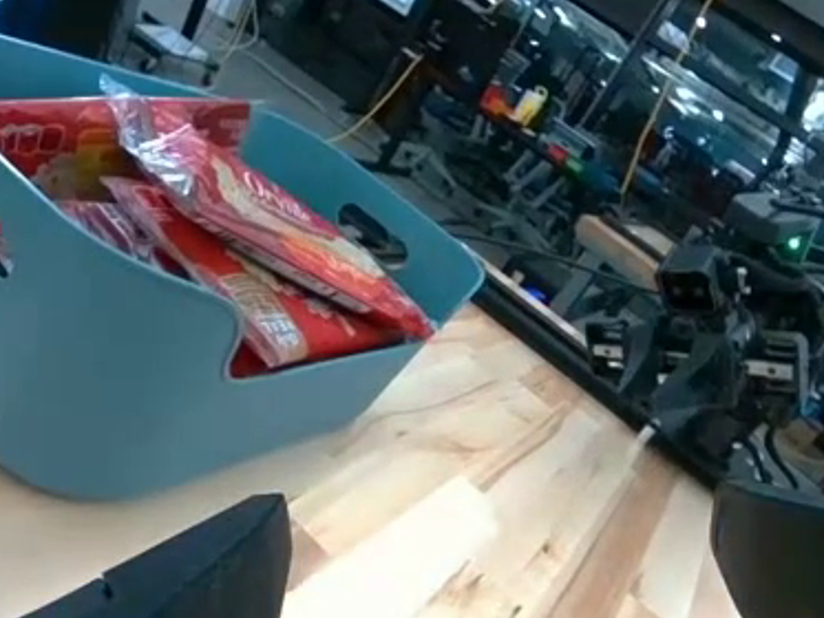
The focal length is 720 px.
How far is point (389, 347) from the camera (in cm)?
40.9
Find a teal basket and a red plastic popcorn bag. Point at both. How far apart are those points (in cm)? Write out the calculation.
Teal basket: at (69, 354), depth ≈ 25.4 cm
Red plastic popcorn bag: at (222, 190), depth ≈ 32.3 cm
Offset in the image plane ≈ 8.5 cm
Depth offset = 32.3 − 25.4 = 6.9 cm
Straight-line distance = √(offset in the image plane² + depth offset²) = √(8.5² + 6.9²) = 10.9 cm
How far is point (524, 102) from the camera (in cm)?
371.4
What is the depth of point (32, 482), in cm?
29.4
